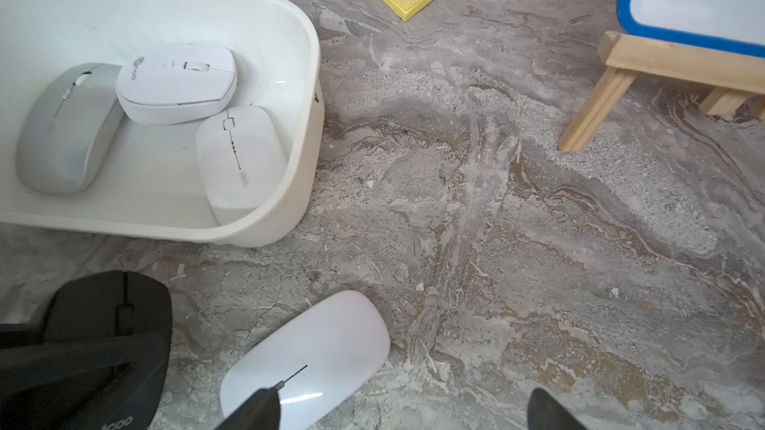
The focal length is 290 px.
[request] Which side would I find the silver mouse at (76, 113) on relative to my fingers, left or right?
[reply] left
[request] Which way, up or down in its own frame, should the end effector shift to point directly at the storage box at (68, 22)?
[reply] up
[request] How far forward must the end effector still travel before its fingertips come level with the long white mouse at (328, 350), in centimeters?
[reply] 7.4 cm
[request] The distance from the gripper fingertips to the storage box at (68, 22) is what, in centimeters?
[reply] 35.6 cm
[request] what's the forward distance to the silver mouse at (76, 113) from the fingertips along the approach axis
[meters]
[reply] 0.184 m
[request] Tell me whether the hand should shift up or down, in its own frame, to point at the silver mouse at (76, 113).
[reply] up
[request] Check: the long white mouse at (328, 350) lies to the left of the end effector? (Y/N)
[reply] Y
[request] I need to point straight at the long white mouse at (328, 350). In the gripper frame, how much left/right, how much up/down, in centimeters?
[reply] left by 4.9 cm, down by 5.6 cm
